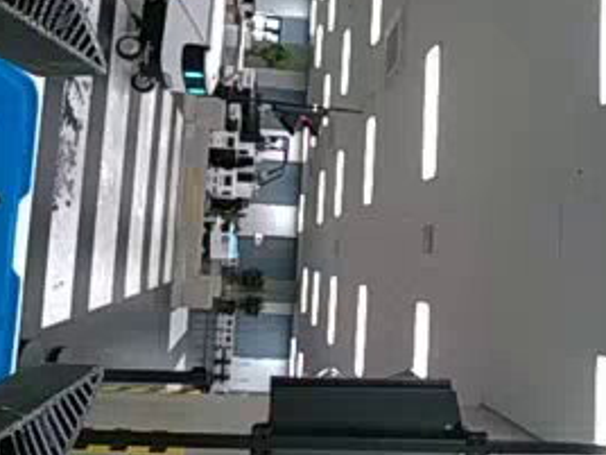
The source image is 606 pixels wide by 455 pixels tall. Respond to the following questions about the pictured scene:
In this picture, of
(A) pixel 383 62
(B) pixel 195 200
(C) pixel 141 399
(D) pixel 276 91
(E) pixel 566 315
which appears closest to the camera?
(E) pixel 566 315

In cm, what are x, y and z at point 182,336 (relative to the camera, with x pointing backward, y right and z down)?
(-790.2, -196.9, 176.3)

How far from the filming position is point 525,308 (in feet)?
9.805

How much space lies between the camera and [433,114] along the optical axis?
4.733 meters

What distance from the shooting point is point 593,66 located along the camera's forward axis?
2507 mm

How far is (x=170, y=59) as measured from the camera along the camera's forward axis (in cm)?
352.8

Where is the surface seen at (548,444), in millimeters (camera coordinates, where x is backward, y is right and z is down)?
(-1849, 909, 808)

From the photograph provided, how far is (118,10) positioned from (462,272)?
3.249 m

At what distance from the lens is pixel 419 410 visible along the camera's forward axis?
6.079 feet

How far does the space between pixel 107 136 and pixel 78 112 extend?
1.896ft

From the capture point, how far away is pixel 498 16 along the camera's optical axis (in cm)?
358.5

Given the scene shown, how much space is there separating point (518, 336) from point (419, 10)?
387.1 centimetres

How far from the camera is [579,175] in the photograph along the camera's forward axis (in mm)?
2573

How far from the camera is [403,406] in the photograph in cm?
185.4

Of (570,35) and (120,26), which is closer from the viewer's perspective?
(570,35)

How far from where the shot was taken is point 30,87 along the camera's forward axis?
49.1 cm

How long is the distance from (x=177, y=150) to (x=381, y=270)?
9.997ft

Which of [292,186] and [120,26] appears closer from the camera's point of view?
[120,26]

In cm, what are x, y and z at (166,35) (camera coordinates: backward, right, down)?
(-350.8, -100.1, -140.7)

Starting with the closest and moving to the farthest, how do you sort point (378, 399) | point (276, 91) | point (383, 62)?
point (378, 399)
point (383, 62)
point (276, 91)

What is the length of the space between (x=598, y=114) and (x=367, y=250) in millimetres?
4516

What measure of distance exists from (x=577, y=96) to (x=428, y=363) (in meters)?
2.607
